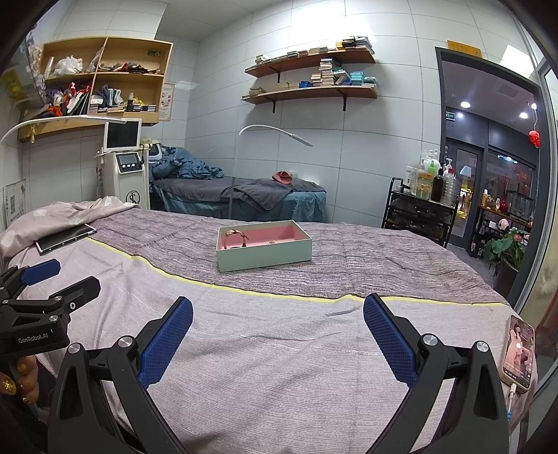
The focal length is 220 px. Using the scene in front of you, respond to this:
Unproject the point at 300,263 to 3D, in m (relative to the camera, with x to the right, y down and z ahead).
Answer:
(0.045, 0.060, 0.455)

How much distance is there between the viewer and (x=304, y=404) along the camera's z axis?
0.506ft

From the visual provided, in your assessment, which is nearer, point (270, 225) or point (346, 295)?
point (346, 295)

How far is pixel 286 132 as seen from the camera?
1.181 metres

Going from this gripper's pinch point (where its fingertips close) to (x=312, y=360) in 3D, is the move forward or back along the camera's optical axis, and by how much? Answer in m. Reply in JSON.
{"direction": "forward", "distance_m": 0.073}

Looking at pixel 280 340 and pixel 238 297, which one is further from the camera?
pixel 238 297

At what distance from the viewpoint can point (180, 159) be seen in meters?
1.930

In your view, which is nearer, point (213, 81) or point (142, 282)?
point (142, 282)

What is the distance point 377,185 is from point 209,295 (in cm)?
141.2

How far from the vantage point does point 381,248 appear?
0.500 metres

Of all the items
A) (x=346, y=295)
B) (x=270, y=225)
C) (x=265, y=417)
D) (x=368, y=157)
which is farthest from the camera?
(x=368, y=157)

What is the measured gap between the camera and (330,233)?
2.002 ft

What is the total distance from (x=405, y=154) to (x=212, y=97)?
231.4cm

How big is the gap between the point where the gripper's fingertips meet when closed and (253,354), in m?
0.134

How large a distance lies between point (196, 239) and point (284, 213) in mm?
672

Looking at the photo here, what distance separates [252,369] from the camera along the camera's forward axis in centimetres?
19.6

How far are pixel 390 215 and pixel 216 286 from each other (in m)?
0.901

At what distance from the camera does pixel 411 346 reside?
0.063m

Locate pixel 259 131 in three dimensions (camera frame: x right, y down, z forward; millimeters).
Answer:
(-190, -1012, 1906)

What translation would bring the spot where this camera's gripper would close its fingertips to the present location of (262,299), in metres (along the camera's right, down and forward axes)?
(-0.027, 0.066, 0.203)

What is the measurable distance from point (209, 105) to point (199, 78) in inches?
24.80

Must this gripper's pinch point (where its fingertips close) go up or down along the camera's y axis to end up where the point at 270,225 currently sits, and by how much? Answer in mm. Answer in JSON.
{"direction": "up", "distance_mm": 63}

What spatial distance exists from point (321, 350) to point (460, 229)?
2.961 m

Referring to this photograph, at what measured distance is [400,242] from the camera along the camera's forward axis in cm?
54.3

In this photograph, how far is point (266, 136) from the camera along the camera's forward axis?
1868 mm

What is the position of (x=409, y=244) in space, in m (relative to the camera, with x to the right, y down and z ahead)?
(0.373, 0.026, 0.530)

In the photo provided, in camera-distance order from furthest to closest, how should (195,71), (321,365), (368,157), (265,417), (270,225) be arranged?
(195,71) → (368,157) → (270,225) → (321,365) → (265,417)
